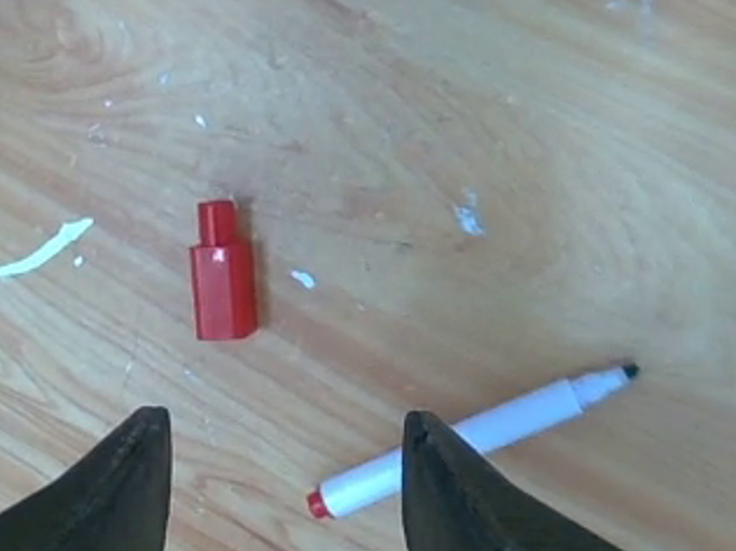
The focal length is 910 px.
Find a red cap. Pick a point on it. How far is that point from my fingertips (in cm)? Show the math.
Where the fingertips would meet: pixel (252, 429), depth ≈ 14.9 cm
Red cap: pixel (223, 279), depth ≈ 22.0 cm
Forward = object depth - fingertip depth = 22.0 - 14.9 = 7.1 cm
Right of the fingertips ≈ -1.0 cm
Down from the fingertips ≈ -2.7 cm
Distance = √(forward² + right² + down²) = √(7.1² + (-1.0)² + (-2.7)²) = 7.7 cm
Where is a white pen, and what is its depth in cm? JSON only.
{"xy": [529, 414], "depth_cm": 21.3}
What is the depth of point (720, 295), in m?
0.204
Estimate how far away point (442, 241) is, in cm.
21.7
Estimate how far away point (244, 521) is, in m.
0.244
